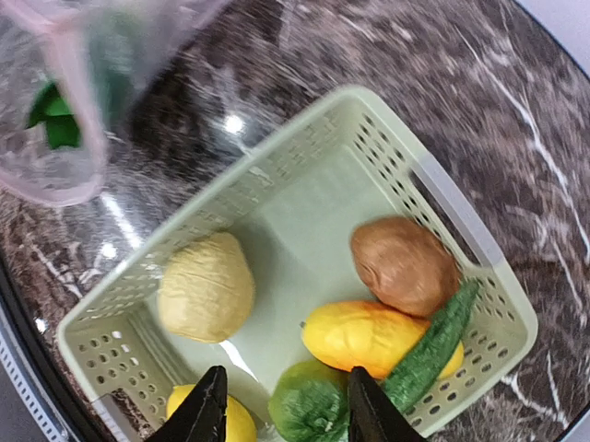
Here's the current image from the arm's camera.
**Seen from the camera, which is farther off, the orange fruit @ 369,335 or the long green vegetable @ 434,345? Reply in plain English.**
When the orange fruit @ 369,335 and the long green vegetable @ 434,345 are compared by camera distance, the farther is the orange fruit.

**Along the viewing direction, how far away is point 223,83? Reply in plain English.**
Looking through the camera, point 223,83 is about 28.2 cm away.

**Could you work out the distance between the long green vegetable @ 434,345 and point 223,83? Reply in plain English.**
The actual distance between the long green vegetable @ 434,345 and point 223,83 is close to 28.1 cm.

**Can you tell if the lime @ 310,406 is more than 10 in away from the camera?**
no

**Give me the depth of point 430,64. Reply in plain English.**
From the lens, point 430,64 is about 25.7 cm away.

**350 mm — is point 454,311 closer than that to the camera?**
yes

